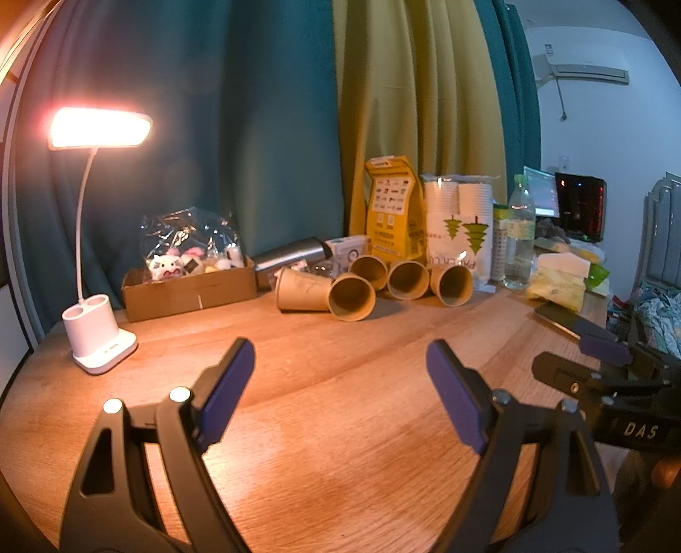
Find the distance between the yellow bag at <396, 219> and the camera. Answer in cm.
approx. 53.5 centimeters
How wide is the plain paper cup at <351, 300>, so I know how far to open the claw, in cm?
approx. 7.2 centimeters
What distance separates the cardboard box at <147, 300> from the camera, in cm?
approx. 35.8 centimeters
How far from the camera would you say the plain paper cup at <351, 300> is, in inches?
approx. 16.2 inches
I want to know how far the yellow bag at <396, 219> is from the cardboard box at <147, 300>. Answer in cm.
approx. 50.6 centimeters
